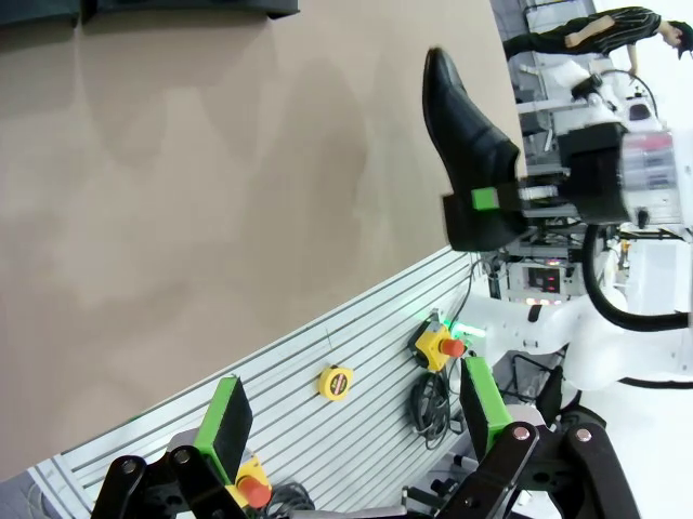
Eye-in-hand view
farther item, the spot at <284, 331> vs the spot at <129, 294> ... The spot at <284, 331>.
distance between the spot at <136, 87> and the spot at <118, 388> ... 28.8 cm.
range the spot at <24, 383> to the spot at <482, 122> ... 54.9 cm.
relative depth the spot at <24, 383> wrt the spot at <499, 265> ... -238.2 cm.
